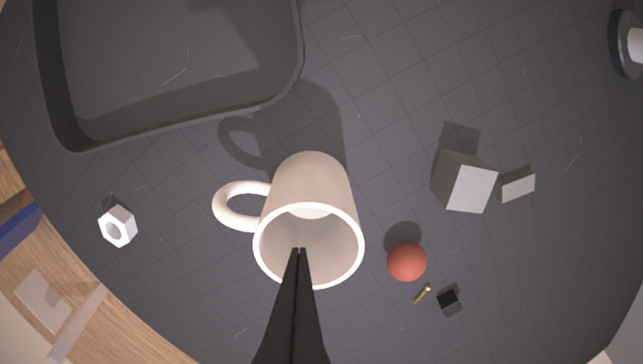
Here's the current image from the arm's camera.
Of the nut at (122, 222) and the bolt at (423, 293), which one is farther from the camera?
bolt
Length of the straight line joining the block at (515, 186) and the ball at (406, 261) (centimetres)? Leave out the unit.
13.5
between the ball at (406, 261) and the cube at (463, 181) which is further from camera
ball
From this vantage point, how far off is the mug at (301, 225) (centimetres)? Leave out the unit.
23.5
I'd like the distance from the camera to the block at (515, 186). In centimetres, please. Leave out the unit.
23.0
